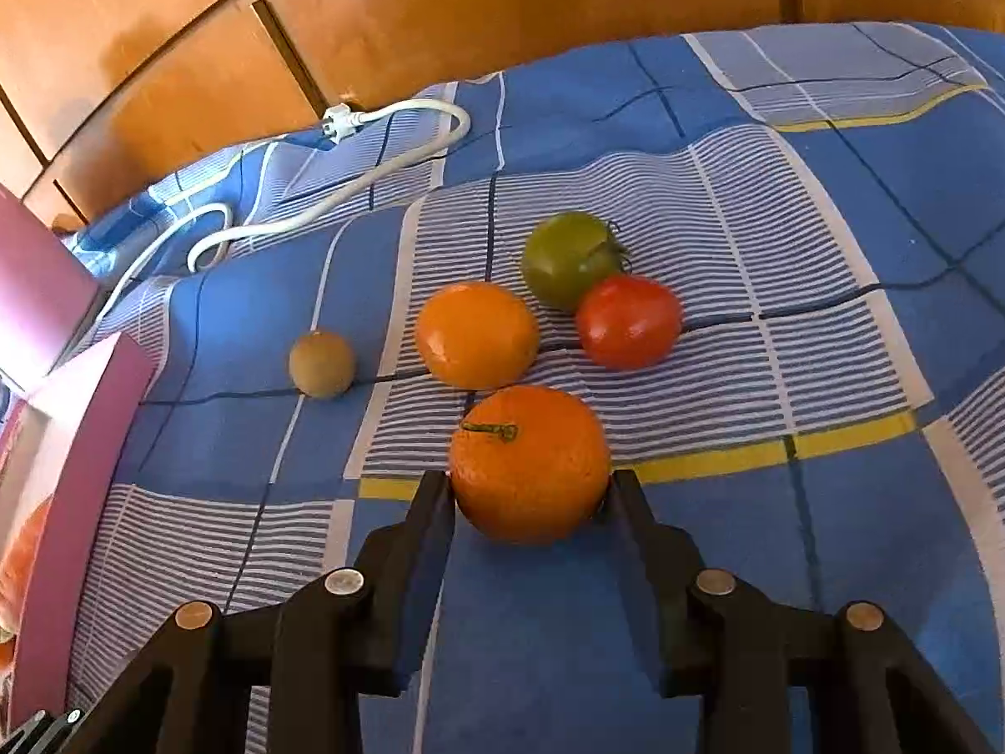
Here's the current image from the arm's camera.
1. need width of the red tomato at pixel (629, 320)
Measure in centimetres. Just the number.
3.0
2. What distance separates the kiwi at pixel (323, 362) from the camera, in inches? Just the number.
7.0
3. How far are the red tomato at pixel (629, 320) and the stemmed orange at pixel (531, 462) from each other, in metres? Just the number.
0.054
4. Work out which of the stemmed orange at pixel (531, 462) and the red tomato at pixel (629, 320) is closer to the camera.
stemmed orange
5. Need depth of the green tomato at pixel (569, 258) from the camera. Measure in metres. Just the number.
0.159
